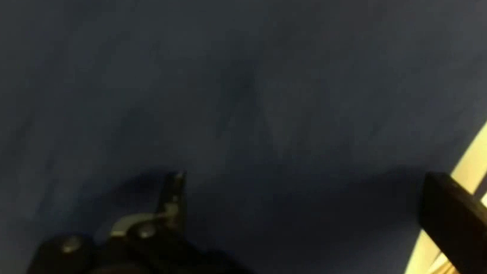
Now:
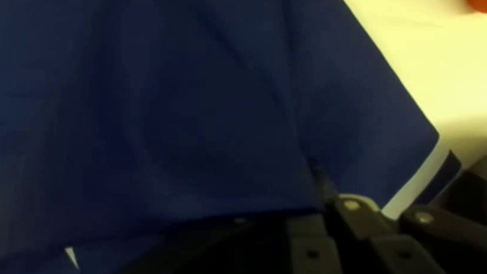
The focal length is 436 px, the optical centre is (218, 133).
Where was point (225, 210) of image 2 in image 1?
on the gripper
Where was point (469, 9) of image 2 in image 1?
out of view
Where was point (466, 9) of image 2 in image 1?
out of view
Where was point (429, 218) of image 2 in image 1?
on the gripper
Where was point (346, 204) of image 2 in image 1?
on the gripper
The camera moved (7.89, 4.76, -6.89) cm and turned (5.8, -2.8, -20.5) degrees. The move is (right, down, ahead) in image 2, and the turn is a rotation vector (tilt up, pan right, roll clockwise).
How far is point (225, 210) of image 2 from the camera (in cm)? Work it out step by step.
Match in image 1: it moves with the camera, so can't triangulate
Depth: about 12.3 cm
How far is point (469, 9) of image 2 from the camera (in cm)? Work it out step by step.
Match in image 1: out of view, so can't triangulate
Depth: about 25.0 cm
